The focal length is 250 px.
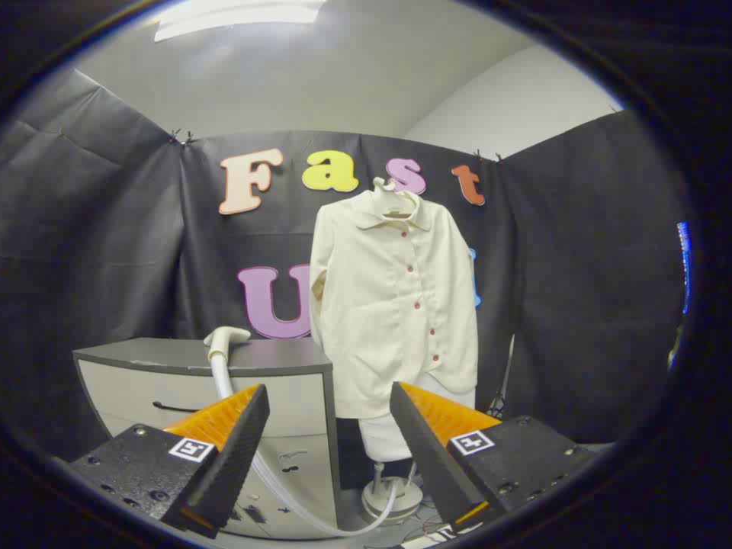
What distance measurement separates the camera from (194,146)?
0.725 metres

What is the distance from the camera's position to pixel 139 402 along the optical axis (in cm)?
24.0

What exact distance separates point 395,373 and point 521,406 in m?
0.926

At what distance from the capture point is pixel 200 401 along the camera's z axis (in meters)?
0.282

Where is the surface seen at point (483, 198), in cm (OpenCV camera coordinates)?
(61.2, -44.5, 113.3)

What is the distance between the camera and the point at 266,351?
17.58 inches

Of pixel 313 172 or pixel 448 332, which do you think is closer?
pixel 448 332

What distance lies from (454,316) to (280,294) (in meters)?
0.580

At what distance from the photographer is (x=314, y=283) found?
53.1cm

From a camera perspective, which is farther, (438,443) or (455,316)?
(455,316)

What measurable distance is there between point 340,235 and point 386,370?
0.355m

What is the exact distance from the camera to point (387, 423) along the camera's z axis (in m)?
0.477

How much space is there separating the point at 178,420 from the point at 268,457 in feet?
0.579

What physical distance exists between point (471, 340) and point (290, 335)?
60.0cm

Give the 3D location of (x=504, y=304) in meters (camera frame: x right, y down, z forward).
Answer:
(0.672, 0.155, 1.065)

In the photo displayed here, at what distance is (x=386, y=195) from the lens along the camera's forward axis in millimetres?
605

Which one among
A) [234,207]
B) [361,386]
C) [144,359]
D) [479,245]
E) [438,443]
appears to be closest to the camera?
[438,443]

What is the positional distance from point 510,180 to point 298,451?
1590mm

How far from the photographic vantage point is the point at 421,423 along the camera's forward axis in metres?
0.094

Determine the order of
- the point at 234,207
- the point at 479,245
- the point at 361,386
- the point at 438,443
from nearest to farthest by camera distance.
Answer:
1. the point at 438,443
2. the point at 361,386
3. the point at 234,207
4. the point at 479,245

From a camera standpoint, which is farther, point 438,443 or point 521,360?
point 521,360

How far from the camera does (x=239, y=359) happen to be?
0.357 m

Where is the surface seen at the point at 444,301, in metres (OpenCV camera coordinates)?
(0.191, 0.072, 0.578)
